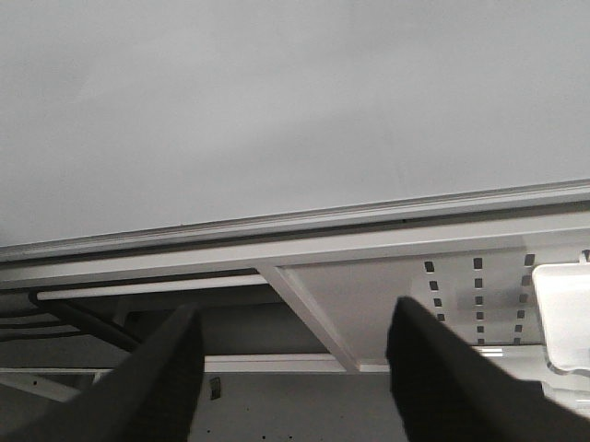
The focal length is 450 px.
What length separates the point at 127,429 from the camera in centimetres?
6.7

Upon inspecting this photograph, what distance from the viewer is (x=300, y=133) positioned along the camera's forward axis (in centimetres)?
27.1

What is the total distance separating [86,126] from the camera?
0.911ft

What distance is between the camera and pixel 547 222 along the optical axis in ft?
1.079

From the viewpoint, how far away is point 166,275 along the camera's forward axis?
46.9 centimetres

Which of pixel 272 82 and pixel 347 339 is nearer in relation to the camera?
pixel 272 82

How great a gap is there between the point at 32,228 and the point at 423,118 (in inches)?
13.07

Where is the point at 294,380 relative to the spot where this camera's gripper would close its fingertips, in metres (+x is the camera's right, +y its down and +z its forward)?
(-0.012, 0.399, 1.036)

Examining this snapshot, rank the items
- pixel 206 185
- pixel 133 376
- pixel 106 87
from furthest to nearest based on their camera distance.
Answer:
pixel 206 185
pixel 106 87
pixel 133 376

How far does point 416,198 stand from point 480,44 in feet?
0.394

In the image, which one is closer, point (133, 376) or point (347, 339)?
point (133, 376)

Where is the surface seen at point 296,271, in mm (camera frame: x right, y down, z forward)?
(-2, 57, 433)

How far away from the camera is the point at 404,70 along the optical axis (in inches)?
9.18

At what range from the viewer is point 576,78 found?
0.236 metres

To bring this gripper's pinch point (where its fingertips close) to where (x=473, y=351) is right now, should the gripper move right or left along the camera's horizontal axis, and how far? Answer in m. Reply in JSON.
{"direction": "right", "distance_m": 0.033}

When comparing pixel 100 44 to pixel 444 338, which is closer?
pixel 444 338

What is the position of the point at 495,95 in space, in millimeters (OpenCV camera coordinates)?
(106, -62, 244)

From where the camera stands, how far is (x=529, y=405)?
2.73 inches

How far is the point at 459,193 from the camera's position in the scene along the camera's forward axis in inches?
12.29

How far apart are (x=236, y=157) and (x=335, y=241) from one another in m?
0.128

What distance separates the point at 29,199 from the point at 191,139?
15.9cm

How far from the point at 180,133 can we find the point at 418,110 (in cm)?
14.2

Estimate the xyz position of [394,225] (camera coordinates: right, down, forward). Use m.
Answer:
(0.078, 0.011, 0.369)

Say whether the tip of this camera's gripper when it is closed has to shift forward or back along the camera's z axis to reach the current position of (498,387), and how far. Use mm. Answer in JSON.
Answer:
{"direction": "back", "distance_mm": 42}

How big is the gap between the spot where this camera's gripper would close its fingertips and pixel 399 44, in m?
0.162

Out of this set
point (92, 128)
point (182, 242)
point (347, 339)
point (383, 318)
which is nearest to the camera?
point (92, 128)

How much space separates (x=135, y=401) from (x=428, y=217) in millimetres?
313
